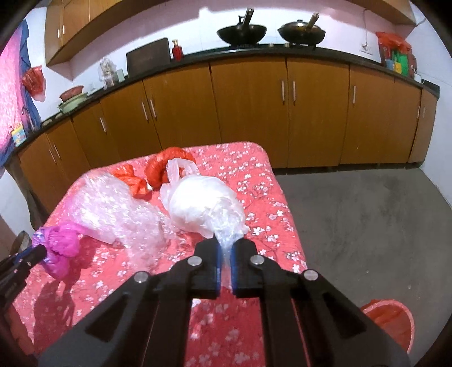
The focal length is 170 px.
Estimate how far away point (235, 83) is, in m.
0.76
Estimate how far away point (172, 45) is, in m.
1.03
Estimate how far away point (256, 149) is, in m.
0.36
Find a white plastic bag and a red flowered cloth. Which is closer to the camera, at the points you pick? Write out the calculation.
White plastic bag: at (201, 204), depth ≈ 13.1 cm
Red flowered cloth: at (225, 333), depth ≈ 11.0 cm
Depths: 11.0 < 13.1
Closer to the camera: red flowered cloth
